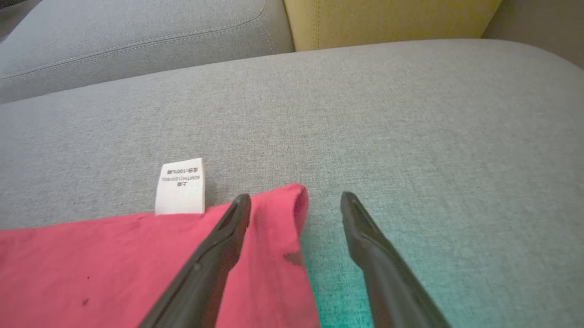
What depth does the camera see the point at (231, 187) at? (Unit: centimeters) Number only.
13.9
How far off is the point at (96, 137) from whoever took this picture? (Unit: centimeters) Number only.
17.5
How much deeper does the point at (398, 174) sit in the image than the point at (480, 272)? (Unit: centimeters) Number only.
2.9
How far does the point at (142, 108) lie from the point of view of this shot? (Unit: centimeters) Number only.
19.2
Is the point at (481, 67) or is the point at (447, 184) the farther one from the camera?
point at (481, 67)
